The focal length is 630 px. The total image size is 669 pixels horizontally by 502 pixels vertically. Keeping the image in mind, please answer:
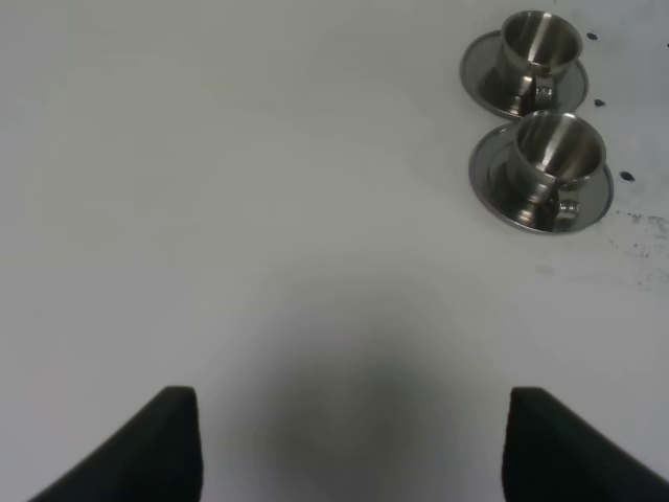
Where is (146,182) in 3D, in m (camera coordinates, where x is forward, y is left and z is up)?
(0.466, 0.141, 0.053)

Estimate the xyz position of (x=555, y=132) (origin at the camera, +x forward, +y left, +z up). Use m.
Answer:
(0.462, -0.156, 0.089)

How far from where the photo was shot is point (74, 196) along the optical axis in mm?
453

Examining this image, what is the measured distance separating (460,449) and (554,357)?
9.2 centimetres

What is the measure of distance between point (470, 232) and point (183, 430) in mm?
386

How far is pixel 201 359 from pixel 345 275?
0.364ft

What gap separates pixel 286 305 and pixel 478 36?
0.334m

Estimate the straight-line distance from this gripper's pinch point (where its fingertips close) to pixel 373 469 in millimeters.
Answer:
256

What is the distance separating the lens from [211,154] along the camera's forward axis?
48.6 centimetres

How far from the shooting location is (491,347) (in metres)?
0.413

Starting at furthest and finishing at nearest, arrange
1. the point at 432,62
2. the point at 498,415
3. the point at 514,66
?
the point at 432,62 → the point at 514,66 → the point at 498,415

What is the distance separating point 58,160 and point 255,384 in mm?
231

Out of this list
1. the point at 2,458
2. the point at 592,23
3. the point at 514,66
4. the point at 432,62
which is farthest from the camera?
the point at 592,23

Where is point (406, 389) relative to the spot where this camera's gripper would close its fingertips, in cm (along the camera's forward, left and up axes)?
(26.7, -3.7, -5.3)

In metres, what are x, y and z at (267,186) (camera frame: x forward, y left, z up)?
(0.472, 0.054, 0.051)

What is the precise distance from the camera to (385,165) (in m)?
0.494

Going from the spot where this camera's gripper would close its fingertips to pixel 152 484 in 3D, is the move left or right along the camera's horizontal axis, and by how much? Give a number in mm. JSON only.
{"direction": "left", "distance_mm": 28}

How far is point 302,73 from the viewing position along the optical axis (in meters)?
0.545

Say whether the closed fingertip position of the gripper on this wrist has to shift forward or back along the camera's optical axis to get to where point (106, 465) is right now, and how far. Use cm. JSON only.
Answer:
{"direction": "back", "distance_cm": 3.5}

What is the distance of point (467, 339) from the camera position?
41.4 centimetres

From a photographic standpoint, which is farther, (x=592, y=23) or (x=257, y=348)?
(x=592, y=23)

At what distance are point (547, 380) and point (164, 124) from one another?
33.7cm

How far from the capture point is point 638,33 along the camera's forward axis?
61.1cm

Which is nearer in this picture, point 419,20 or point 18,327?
point 18,327

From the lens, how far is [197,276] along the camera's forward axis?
42.4 centimetres

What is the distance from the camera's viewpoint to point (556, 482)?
0.086 meters

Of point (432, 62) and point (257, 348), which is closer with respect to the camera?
point (257, 348)
